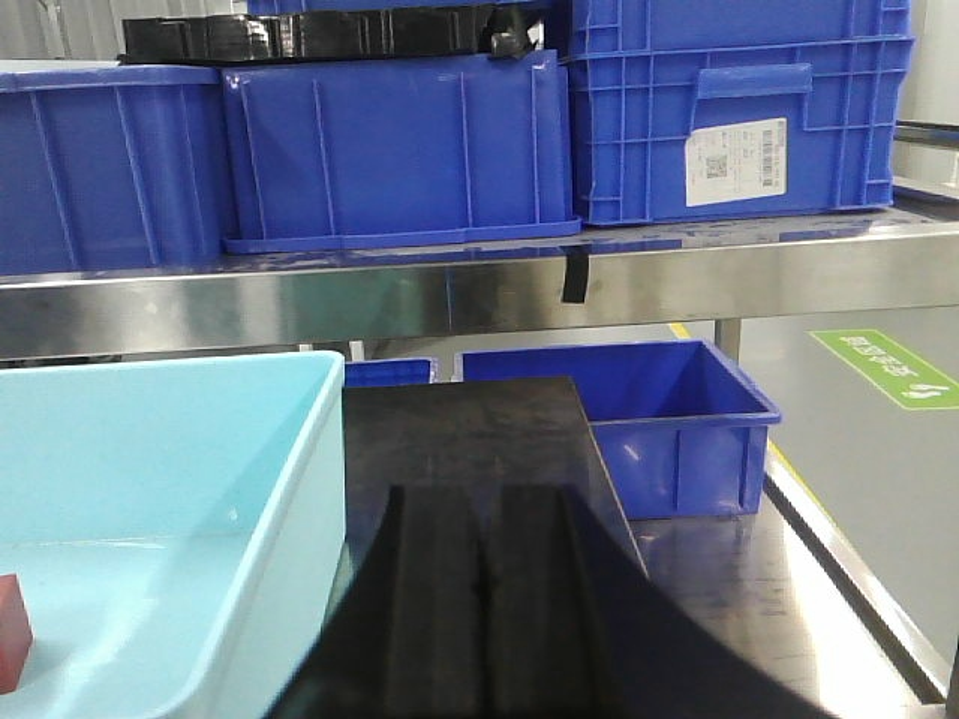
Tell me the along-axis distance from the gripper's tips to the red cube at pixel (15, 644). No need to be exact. 15 cm or so.
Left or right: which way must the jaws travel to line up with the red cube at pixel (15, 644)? Left, no doubt.
